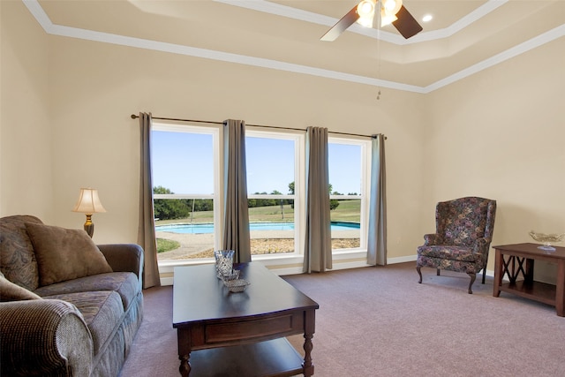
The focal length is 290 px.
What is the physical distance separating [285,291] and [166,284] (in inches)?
91.8

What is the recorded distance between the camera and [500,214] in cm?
411

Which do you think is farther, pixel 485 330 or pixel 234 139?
pixel 234 139

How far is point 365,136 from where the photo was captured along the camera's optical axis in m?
4.82

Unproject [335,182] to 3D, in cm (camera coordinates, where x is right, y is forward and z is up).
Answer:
(89, 487, 10)

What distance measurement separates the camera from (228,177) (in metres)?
3.88

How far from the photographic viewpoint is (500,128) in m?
4.12

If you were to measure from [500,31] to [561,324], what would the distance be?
3.25 m

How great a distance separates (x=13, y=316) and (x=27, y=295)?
1.05 ft

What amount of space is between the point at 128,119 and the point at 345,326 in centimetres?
344

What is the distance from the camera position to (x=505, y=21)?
134 inches

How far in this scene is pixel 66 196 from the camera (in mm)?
3451

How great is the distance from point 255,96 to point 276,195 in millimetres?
1489

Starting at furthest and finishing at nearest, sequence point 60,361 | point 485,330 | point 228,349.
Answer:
point 485,330, point 228,349, point 60,361

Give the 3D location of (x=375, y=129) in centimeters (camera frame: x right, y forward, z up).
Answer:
(158, 494, 100)

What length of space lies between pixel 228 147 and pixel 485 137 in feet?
12.3

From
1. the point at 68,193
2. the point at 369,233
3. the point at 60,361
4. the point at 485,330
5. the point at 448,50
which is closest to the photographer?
the point at 60,361

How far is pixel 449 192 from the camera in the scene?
191 inches

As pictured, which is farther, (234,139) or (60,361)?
(234,139)

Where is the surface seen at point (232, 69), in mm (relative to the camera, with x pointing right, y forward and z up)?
(-699, 4082, 1671)

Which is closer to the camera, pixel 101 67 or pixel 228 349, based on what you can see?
pixel 228 349

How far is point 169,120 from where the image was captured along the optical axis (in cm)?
379

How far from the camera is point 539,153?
12.1 ft
